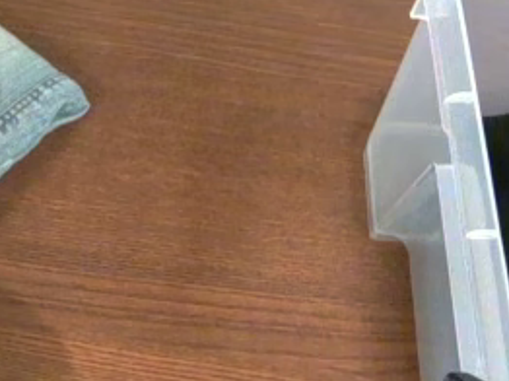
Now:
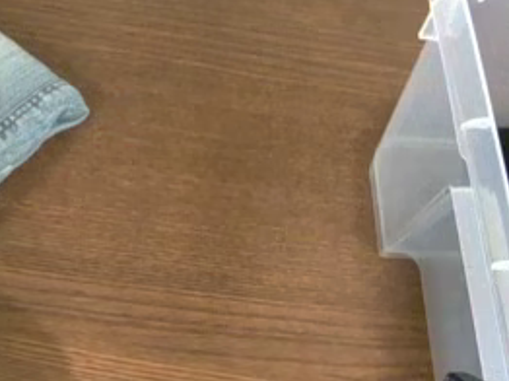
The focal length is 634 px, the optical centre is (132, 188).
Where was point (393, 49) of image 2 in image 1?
[392, 43]
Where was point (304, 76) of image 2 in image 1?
[303, 70]
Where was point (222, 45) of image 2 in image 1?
[222, 40]
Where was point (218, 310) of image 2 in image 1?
[218, 303]
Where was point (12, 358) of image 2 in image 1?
[12, 351]
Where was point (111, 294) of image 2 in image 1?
[111, 287]
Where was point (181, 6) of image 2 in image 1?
[181, 1]
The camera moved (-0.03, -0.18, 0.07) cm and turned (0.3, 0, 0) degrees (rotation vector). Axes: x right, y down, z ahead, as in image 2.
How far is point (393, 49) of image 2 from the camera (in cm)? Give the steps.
Match in image 1: (392, 43)
Lens distortion: small
Without the rotation = (392, 43) rotated by (-0.3, 0, 0) degrees = (392, 46)
Shift in y = 46 - 49 = -3 px, too small to triangulate
Depth by eye ≈ 39.3 cm
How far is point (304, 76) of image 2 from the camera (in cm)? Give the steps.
Match in image 1: (303, 70)
Lens distortion: small
Without the rotation = (303, 70) rotated by (-0.3, 0, 0) degrees = (303, 73)
Shift in y = 73 - 76 = -3 px, too small to triangulate
Depth by eye ≈ 38.5 cm
